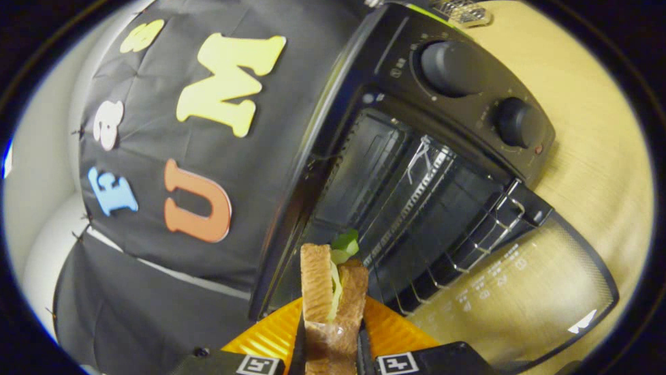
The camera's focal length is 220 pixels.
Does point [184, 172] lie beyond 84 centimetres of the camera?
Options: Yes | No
No
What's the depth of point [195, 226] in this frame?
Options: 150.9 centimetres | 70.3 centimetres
70.3 centimetres
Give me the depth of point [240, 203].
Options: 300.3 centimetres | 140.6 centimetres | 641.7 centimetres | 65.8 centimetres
65.8 centimetres
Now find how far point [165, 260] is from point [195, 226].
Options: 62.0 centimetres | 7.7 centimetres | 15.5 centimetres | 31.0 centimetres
31.0 centimetres
